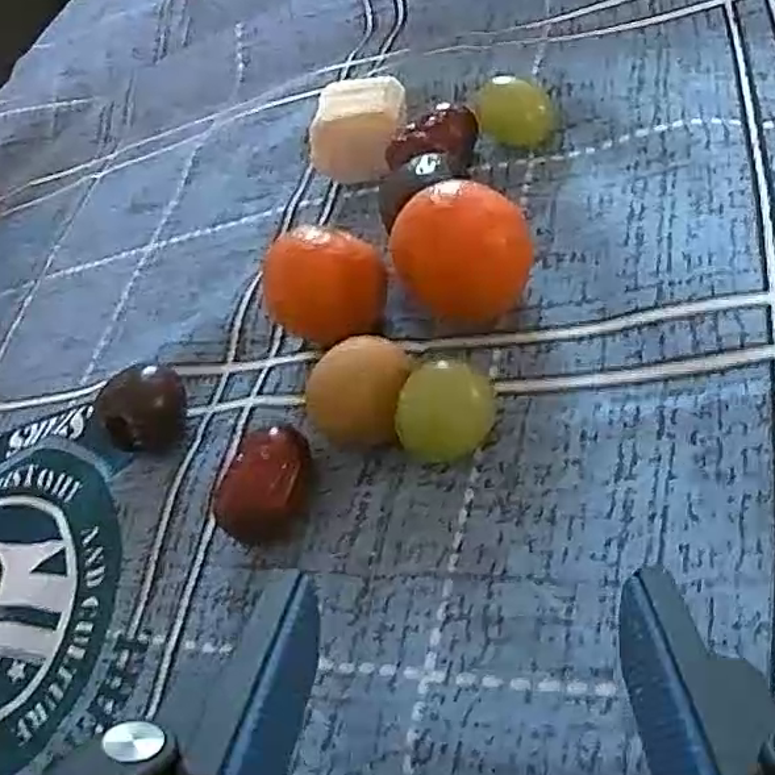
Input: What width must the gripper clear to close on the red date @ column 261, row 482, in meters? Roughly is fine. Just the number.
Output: 0.02
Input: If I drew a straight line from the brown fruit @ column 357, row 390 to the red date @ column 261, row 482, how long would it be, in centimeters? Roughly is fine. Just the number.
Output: 3
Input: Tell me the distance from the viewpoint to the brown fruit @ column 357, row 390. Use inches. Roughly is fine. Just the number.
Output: 7
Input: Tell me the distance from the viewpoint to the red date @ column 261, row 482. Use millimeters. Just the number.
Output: 182
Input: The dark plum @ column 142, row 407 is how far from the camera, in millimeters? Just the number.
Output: 210
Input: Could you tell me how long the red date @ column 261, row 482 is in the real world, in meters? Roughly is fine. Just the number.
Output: 0.03
